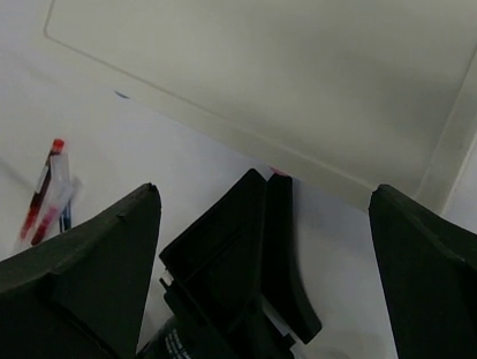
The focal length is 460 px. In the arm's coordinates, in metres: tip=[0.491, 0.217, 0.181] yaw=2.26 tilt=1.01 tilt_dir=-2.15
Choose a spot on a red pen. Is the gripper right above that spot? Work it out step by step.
Red pen: at (59, 144)
Spot straight below the gripper: (302, 189)
Offset right in the picture ~ -0.325 m
Offset up in the picture ~ 0.033 m
Picture right, in the arm's axes = (cos(yaw), sin(yaw)) = (cos(2.26), sin(2.26)) = (-0.636, 0.772)
Picture up, in the arm's axes = (-sin(yaw), cos(yaw)) = (-0.772, -0.636)
Move = offset right * picture right + offset up * picture up = -0.325 * (-0.636, 0.772) + 0.033 * (-0.772, -0.636) = (0.181, -0.272) m
Target = tip + move = (0.491, 0.217) + (0.181, -0.272) = (0.672, -0.055) m
Length of the move = sqrt(0.181**2 + (-0.272)**2) = 0.327 m
Lined up (within 0.02 m)? 0.327 >= 0.02, so no
